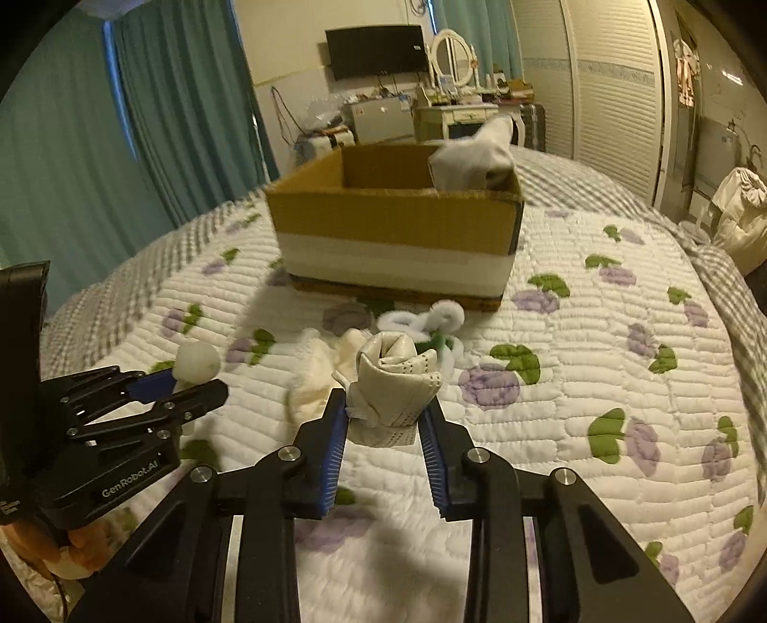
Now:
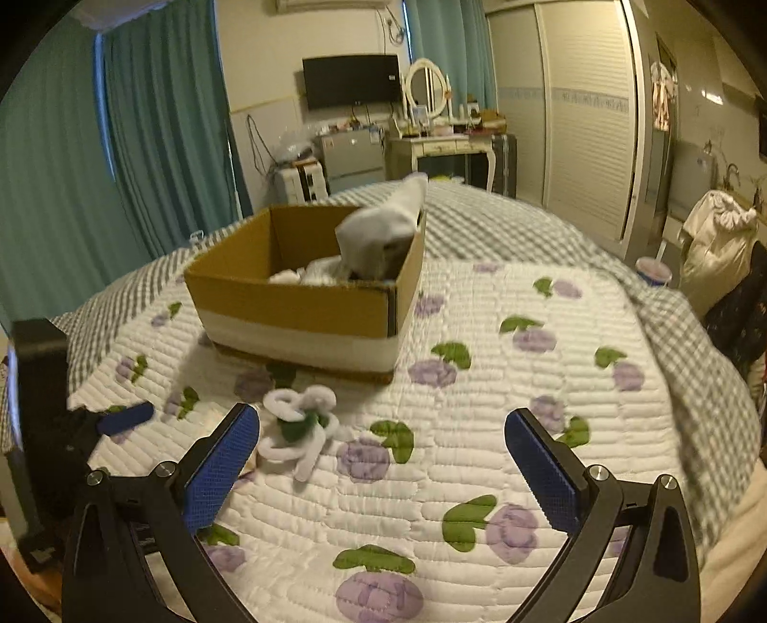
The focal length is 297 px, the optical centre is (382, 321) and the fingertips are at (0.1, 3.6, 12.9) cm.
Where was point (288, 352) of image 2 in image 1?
[390, 277]
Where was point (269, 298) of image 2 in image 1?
[378, 212]
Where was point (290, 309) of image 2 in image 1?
[402, 223]
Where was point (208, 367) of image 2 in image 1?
[284, 307]
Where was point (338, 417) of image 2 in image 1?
[460, 340]
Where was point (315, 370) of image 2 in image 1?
[415, 300]
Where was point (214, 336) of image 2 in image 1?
[297, 267]
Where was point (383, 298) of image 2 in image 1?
[512, 209]
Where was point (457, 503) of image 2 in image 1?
[595, 417]
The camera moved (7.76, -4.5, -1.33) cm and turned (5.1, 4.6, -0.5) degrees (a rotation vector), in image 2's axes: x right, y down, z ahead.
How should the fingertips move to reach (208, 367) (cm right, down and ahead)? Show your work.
In image 1: (284, 307)
Lens distortion: too large to triangulate
Depth ≈ 30.2 cm
Right of the camera ≈ -20.4 cm
Down from the camera ≈ 5.4 cm
From the fingertips = (right, down, depth) − fingertips = (-20.4, 5.4, 30.2) − (0.1, 3.6, 12.9) = (-20.5, 1.8, 17.3) cm
Between the fingers? no
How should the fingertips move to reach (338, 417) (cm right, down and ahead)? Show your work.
In image 1: (460, 340)
Lens distortion: small
With the camera's turn undone = (460, 340) rotated by (-5.1, -4.6, 0.5) degrees = (435, 367)
Disparity in x = 435 − 338 = 97 px
Pixels from centre = 435 − 382 = 53 px
Depth = (focal length × move right − pixels from centre × move ahead) ÷ disparity = (297 × 7.76 − 53 × (-1.33)) ÷ 97 = (2304.72 − (-70.49)) ÷ 97 = 2375.21 ÷ 97 = 24.5 cm
Right of the camera ≈ -3.7 cm
Down from the camera ≈ 8.2 cm
From the fingertips = (right, down, depth) − fingertips = (-3.7, 8.2, 24.5) − (0.1, 3.6, 12.9) = (-3.8, 4.6, 11.6) cm
Between the fingers? no
